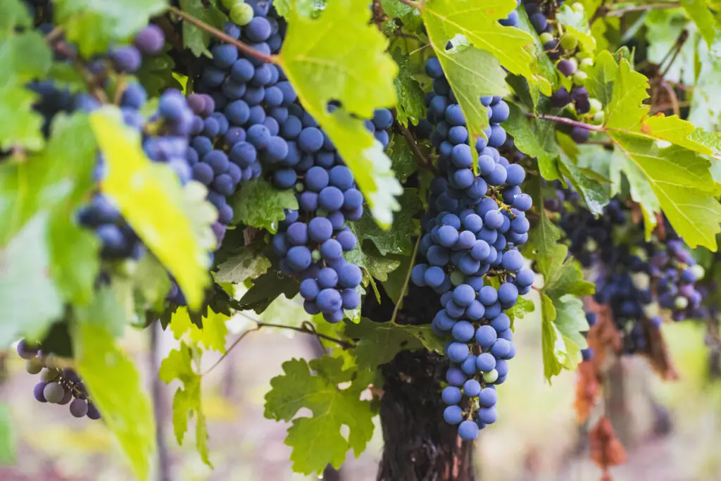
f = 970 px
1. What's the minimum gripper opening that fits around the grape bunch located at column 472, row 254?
~0.058 meters
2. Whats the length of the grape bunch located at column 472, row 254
~0.218 meters
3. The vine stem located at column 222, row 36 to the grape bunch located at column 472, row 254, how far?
~0.188 meters
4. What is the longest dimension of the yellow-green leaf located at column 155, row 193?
~0.085 meters
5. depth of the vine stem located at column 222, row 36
~0.462 meters
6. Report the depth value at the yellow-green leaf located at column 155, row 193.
~0.379 meters
